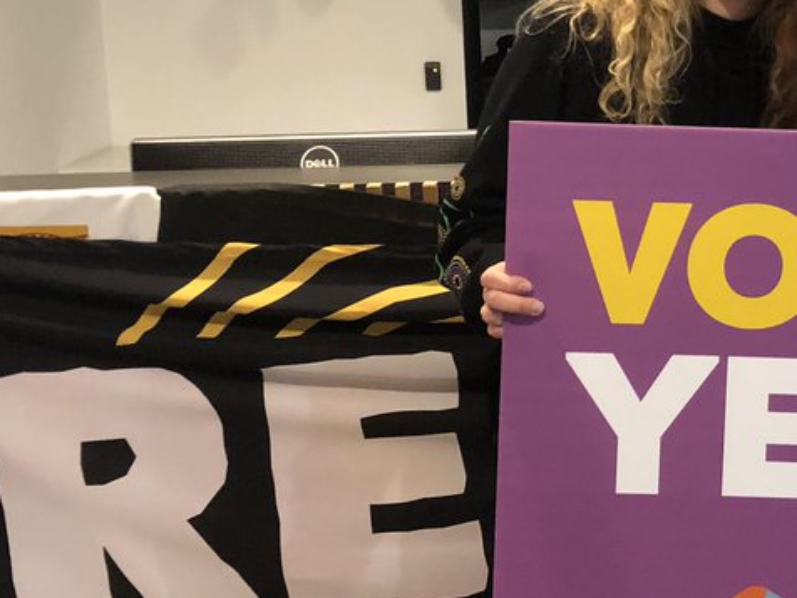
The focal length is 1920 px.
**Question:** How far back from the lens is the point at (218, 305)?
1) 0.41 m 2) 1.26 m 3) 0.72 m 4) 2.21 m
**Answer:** 4

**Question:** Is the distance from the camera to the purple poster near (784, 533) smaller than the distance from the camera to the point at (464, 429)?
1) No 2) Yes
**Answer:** 2

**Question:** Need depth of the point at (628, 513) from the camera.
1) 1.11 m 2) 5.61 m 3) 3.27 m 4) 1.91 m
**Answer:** 4

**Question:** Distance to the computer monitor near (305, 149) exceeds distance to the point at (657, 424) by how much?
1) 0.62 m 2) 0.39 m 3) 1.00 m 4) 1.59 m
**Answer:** 3

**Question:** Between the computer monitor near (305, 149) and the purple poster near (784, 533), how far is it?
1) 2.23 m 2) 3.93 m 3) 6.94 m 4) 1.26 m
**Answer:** 4

